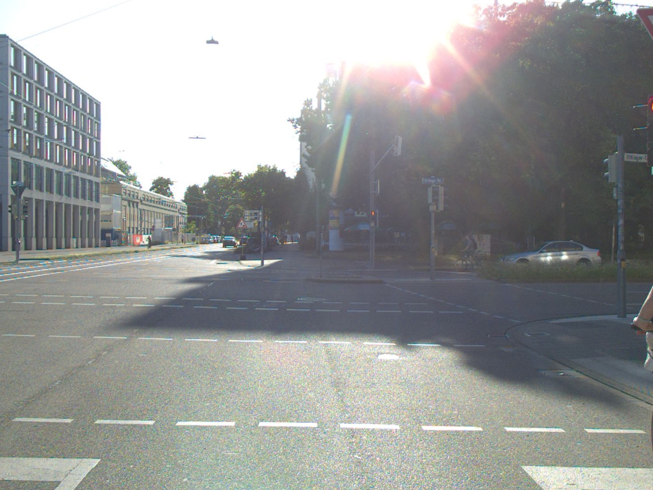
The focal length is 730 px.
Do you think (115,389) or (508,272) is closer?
(115,389)

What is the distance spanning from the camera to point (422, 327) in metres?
13.5

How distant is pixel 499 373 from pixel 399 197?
120ft

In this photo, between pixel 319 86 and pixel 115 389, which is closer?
pixel 115 389

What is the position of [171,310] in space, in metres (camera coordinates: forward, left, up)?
(15.22, 3.25, -1.32)

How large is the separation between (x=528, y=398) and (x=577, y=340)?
4.42 metres

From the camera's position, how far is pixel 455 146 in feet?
141

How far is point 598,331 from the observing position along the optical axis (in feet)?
40.6

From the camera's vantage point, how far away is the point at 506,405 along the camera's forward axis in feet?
23.6

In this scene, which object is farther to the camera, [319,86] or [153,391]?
[319,86]

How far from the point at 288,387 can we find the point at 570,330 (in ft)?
22.2

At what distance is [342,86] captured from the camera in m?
50.6

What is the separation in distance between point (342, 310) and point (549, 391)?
8618mm

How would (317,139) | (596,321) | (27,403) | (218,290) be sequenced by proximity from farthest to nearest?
(317,139) > (218,290) > (596,321) > (27,403)

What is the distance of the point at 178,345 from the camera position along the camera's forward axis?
10.5 metres

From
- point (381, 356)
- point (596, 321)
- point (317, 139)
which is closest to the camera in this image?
point (381, 356)

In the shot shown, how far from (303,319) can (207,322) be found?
6.20ft

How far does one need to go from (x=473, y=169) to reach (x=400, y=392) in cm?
3629

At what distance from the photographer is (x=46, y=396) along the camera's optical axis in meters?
7.03

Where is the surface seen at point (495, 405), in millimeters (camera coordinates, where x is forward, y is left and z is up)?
(7206, -1670, -1500)

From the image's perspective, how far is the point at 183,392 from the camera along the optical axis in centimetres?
752

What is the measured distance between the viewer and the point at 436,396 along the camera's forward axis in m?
7.54

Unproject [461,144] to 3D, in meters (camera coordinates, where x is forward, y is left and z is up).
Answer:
(42.95, -7.96, 5.68)
